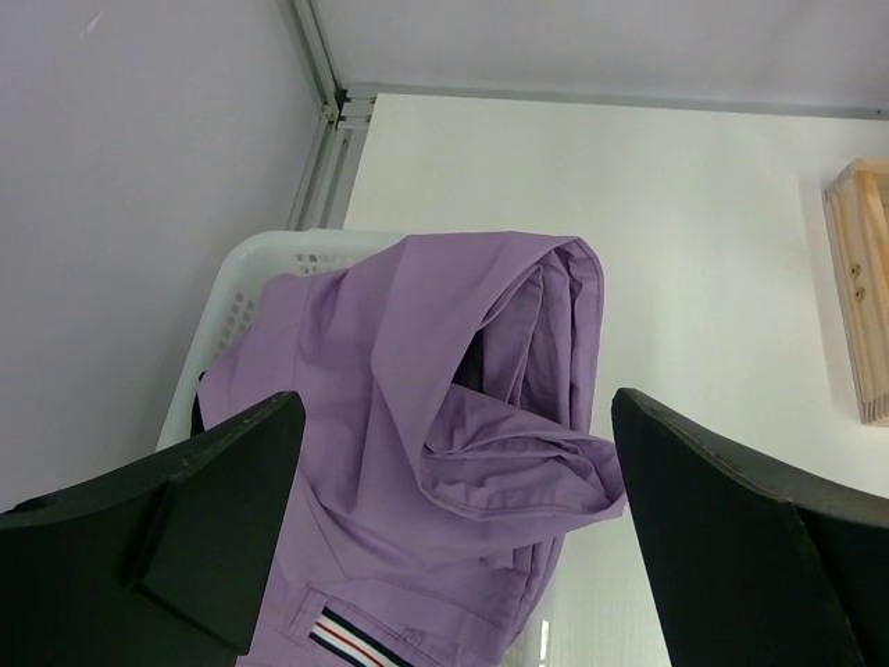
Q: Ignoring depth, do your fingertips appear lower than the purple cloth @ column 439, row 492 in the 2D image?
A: No.
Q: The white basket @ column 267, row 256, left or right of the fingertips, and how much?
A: Left: 15.2 cm.
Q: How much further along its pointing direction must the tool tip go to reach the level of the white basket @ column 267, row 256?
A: 24.6 cm.
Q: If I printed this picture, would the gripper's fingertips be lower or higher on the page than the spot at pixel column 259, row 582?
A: Higher.
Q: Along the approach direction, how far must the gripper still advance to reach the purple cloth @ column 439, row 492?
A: 2.8 cm.
